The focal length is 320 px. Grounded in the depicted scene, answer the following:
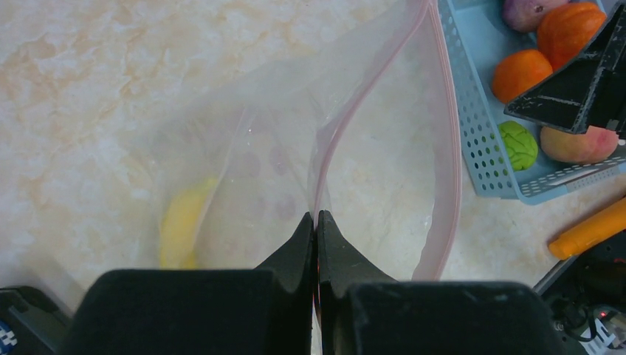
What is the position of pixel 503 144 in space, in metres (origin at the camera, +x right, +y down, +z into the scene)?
(0.215, -0.038, 0.366)

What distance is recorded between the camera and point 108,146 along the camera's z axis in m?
0.37

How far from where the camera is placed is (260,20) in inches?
16.43

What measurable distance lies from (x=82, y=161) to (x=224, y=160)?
0.527ft

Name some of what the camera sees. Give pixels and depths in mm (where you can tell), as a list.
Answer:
- banana (179, 231): 374 mm
- zip-top bag (280, 148): 404 mm
- pink zipper (455, 148)
- tabletop (88, 89): 374 mm

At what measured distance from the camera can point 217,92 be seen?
1.307 ft

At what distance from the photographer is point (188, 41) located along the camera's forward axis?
0.40 meters

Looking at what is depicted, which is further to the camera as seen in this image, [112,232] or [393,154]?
[393,154]

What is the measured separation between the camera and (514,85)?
0.41m

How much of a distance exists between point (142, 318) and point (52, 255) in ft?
1.41

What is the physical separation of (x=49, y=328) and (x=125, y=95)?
25.9 centimetres

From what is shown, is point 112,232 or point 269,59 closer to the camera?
point 112,232

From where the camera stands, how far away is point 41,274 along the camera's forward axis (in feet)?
1.14

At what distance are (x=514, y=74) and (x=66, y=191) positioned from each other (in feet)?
1.85

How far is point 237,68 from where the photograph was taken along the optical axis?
0.41m

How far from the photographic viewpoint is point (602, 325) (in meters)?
0.45

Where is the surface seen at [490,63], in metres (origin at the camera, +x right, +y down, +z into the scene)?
(0.252, -0.166, 0.463)
